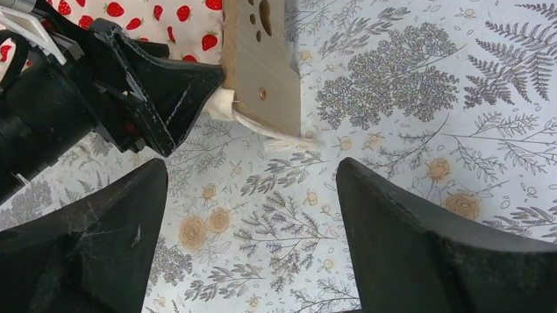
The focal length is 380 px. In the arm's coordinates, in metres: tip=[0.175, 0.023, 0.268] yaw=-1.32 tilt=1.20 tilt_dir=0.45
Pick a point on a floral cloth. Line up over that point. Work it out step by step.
Floral cloth: at (453, 26)
Going straight down, the gripper lands at: (379, 200)
Error right in the image ≈ 0.088 m
Error up in the image ≈ 0.170 m
Image right, in the arm's axes = (cos(yaw), sin(yaw)) = (cos(-1.32), sin(-1.32)) = (0.248, -0.969)
Image up, in the arm's axes = (-sin(yaw), cos(yaw)) = (0.969, 0.248)
Move = error right · image right + error up · image up = 0.088 · (0.248, -0.969) + 0.170 · (0.969, 0.248) = (0.187, -0.043) m
New position = tip + move = (0.175, 0.023) + (0.187, -0.043) = (0.362, -0.020) m
Distance to move = √(0.187² + (-0.043)²) = 0.192 m
Lined up before the move (within 0.02 m)? 0.192 ≥ 0.02, so no
